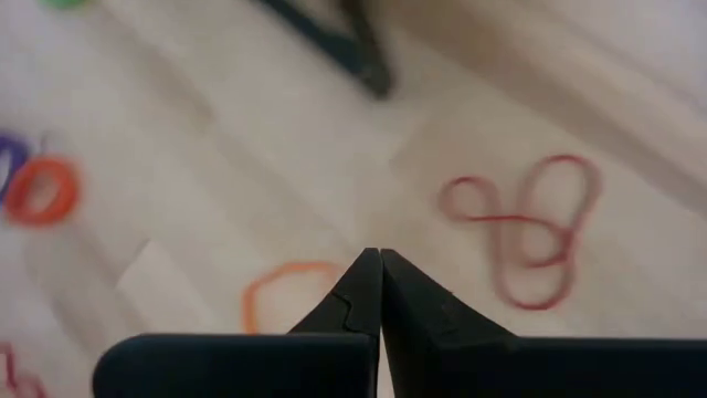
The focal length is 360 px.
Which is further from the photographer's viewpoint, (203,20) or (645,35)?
(203,20)

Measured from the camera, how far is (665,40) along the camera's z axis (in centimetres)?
17.1

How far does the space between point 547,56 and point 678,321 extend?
0.14m

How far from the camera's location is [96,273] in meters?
0.24

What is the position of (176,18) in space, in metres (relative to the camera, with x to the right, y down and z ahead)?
(-0.119, -0.125, 0.241)

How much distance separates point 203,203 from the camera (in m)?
0.23

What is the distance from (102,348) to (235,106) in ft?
0.61

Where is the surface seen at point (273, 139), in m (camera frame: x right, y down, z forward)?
(-0.047, -0.038, 0.218)

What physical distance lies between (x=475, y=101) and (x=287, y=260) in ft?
0.45

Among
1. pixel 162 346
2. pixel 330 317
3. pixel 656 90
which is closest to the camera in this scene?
pixel 162 346

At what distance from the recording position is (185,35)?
9.38 inches

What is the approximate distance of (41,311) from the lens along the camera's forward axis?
0.25 m

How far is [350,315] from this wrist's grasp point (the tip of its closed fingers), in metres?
0.05

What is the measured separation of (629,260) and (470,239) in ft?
0.24

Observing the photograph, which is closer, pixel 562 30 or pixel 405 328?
pixel 405 328

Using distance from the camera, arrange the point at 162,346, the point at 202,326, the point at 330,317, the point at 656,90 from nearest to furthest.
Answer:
1. the point at 162,346
2. the point at 330,317
3. the point at 656,90
4. the point at 202,326

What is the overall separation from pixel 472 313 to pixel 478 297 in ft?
0.42

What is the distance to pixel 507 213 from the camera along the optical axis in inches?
7.23

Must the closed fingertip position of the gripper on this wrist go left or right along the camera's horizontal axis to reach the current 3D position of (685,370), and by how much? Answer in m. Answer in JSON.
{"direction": "right", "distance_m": 0.021}

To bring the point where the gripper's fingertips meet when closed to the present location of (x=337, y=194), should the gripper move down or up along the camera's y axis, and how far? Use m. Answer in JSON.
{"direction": "up", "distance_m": 0.023}

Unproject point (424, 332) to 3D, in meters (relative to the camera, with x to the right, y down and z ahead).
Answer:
(0.013, 0.022, 0.060)

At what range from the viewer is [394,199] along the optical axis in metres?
0.20

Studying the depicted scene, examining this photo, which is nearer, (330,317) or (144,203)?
(330,317)

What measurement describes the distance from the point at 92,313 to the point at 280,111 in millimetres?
190

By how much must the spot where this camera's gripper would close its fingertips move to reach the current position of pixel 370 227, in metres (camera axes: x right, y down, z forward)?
(0.001, -0.004, 0.091)

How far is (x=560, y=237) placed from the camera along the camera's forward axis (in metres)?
0.18

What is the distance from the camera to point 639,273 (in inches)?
6.61
